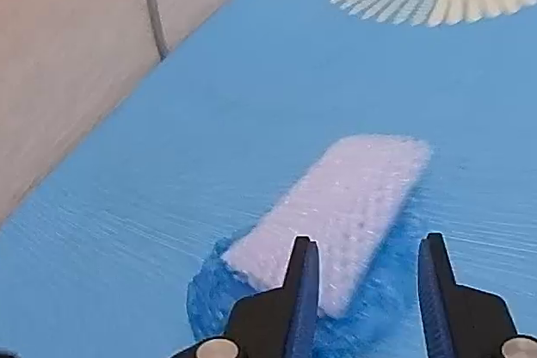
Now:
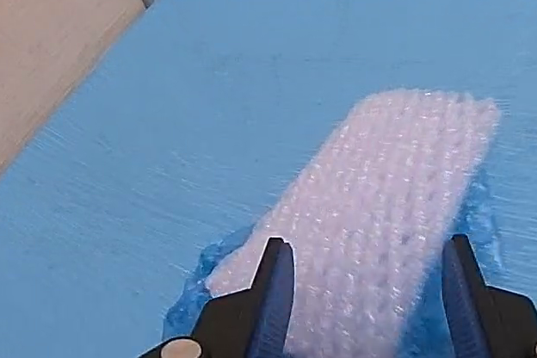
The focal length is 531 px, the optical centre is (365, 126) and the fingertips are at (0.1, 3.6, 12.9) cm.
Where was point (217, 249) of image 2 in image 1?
[226, 242]
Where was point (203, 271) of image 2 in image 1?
[215, 257]
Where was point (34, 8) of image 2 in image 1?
[72, 50]
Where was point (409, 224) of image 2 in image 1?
[363, 220]
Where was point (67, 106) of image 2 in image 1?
[94, 134]
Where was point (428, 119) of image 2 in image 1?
[381, 152]
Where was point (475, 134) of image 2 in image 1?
[412, 163]
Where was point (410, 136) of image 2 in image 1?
[368, 163]
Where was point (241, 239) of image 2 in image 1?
[244, 234]
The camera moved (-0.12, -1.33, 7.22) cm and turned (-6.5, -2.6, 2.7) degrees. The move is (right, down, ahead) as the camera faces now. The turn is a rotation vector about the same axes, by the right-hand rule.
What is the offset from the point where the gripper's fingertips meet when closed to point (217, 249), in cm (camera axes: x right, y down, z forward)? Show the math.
Match in image 1: (226, 242)
Lens distortion: small
Corrected for the turn = (226, 242) rotated by (6.5, 2.6, -2.7) degrees = (258, 185)
Shift in y = 185 - 249 = -64 px
Pixels from centre = 185 - 126 = 59 px
Depth = (focal length * move down - pixels from centre * move ahead) / shift = (531 * (-1.33) - 59 * 7.22) / (-64) = (-706.23 - 425.98) / (-64) = -1132.21 / (-64) = 17.7 cm
Right of the camera ≈ -5.2 cm
Down from the camera ≈ 4.3 cm
From the fingertips = (right, down, depth) - fingertips = (-5.2, 4.3, 17.7) - (0.1, 3.6, 12.9) = (-5.3, 0.7, 4.8) cm
Is that point where the fingertips would close? no
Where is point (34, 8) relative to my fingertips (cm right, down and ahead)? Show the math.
Match in image 1: (72, 50)
Lens distortion: too large to triangulate
Depth by eye ≈ 26.9 cm
Right of the camera ≈ -19.9 cm
Down from the camera ≈ -7.1 cm
From the fingertips = (right, down, depth) - fingertips = (-19.9, -7.1, 26.9) - (0.1, 3.6, 12.9) = (-20.0, -10.7, 14.0) cm
Is that point where the fingertips would close? no
